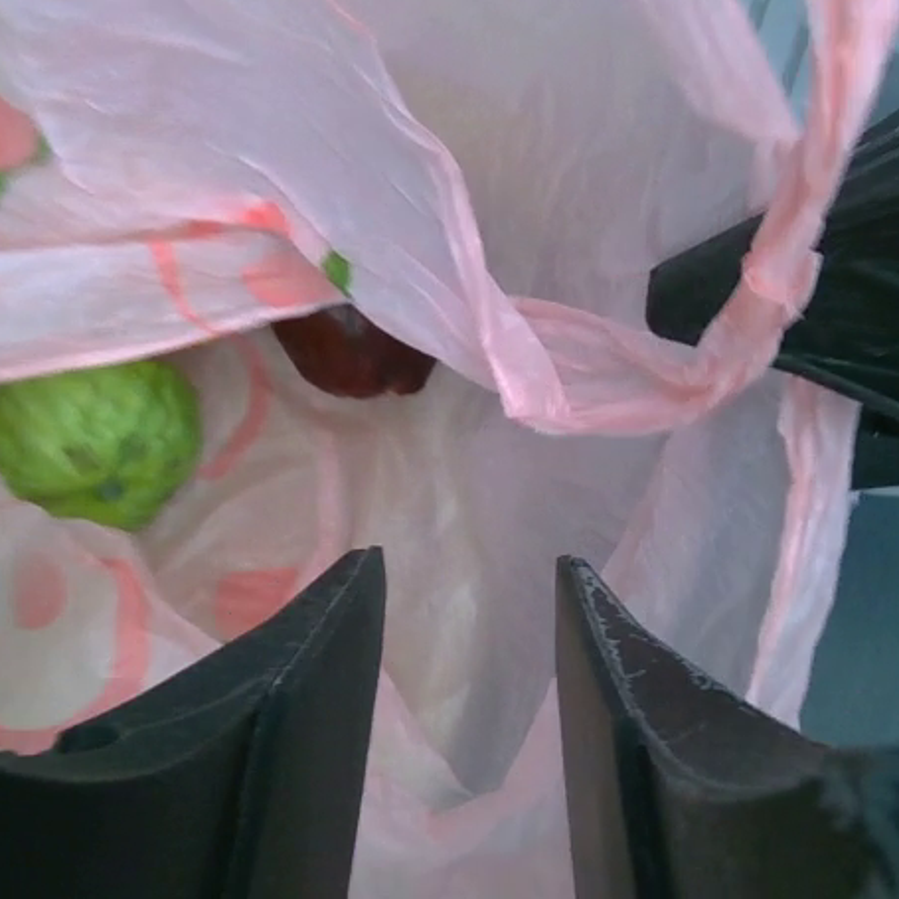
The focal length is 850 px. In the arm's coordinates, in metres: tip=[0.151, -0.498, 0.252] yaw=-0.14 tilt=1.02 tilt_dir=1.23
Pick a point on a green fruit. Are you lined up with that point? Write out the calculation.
Green fruit: at (89, 439)
Spot straight below the gripper: (323, 562)
Error right in the image ≈ -0.084 m
Error up in the image ≈ 0.040 m
Image right, in the arm's axes = (cos(yaw), sin(yaw)) = (cos(-0.14), sin(-0.14)) = (0.990, -0.140)
Image up, in the arm's axes = (-sin(yaw), cos(yaw)) = (0.140, 0.990)
Move = error right × image right + error up × image up = -0.084 × (0.990, -0.140) + 0.040 × (0.140, 0.990) = (-0.078, 0.051) m
Goal = tip + move = (0.151, -0.498) + (-0.078, 0.051) = (0.073, -0.447) m
Distance to move = √((-0.078)² + 0.051²) = 0.093 m
Lined up (within 0.02 m)? 0.093 ≥ 0.02, so no
